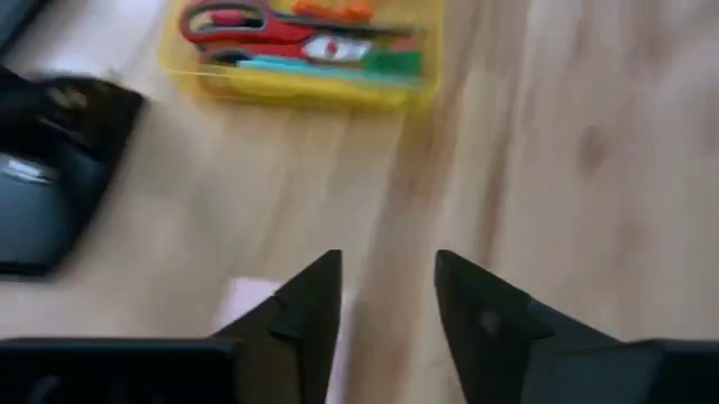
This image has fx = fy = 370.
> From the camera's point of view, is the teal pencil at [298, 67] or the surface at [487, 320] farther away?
the teal pencil at [298, 67]
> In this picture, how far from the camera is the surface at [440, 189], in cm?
27.3 centimeters
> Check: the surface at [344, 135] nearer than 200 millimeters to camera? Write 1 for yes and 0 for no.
0
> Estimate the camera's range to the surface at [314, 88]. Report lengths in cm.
27.7 centimeters
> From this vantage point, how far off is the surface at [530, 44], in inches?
13.0 inches
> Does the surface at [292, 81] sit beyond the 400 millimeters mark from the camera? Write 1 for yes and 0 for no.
0
